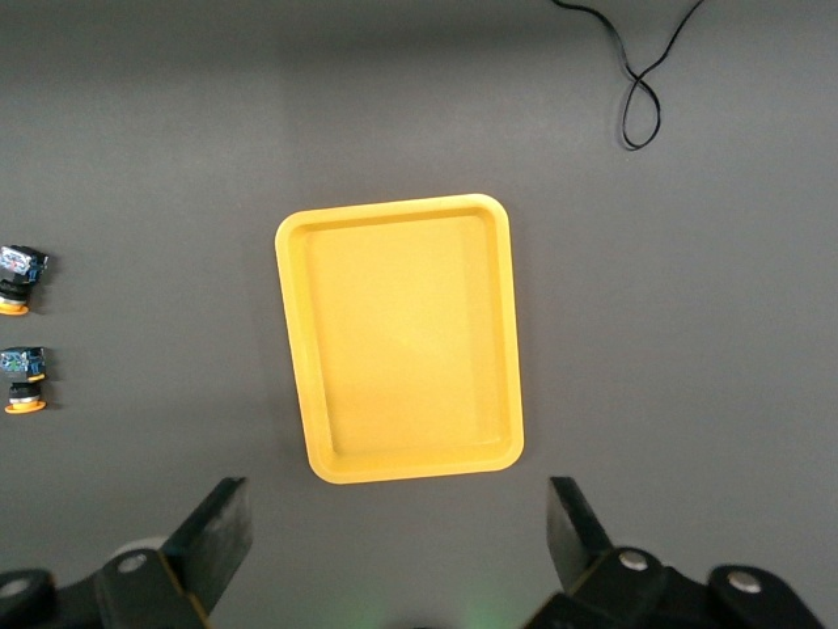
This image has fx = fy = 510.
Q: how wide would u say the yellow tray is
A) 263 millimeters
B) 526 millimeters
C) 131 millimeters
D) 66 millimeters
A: A
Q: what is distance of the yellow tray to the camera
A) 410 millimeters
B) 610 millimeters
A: B
